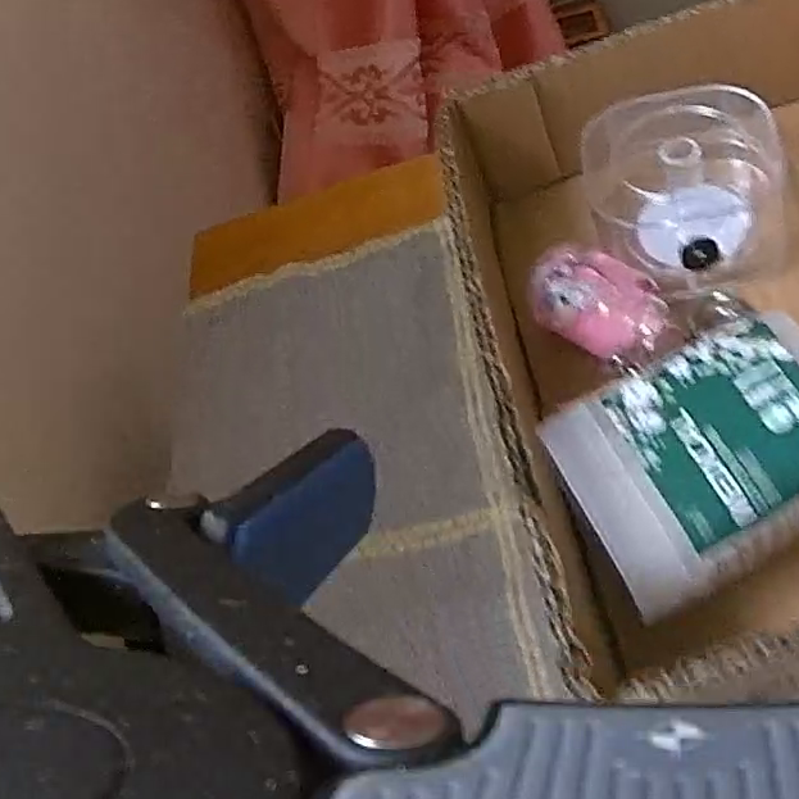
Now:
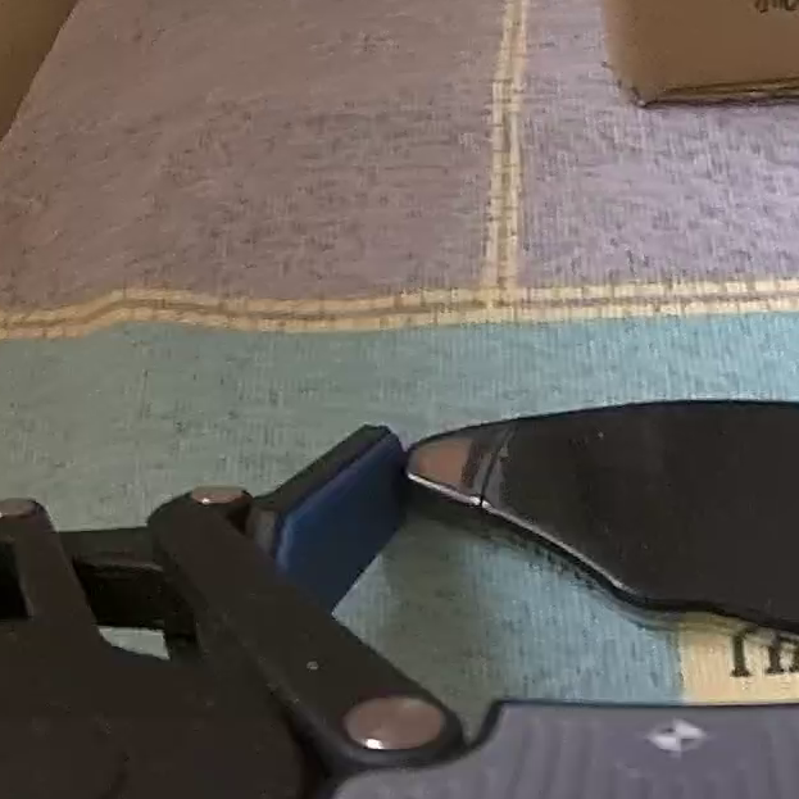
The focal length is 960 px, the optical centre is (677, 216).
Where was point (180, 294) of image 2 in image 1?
out of view
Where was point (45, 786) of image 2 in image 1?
on the gripper
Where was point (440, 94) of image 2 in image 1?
hidden
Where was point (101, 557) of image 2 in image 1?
on the gripper
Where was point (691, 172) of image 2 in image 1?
out of view
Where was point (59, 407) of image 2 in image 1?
out of view
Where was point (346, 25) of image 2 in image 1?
hidden
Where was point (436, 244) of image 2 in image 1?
out of view
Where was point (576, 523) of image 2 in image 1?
out of view
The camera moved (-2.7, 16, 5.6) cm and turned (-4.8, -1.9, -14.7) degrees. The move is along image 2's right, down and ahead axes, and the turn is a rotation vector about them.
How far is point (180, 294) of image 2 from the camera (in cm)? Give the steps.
Match in image 1: out of view, so can't triangulate
Depth by eye ≈ 17.4 cm
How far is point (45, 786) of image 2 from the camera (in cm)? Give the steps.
Match in image 1: it moves with the camera, so can't triangulate
Depth by eye ≈ 4.5 cm
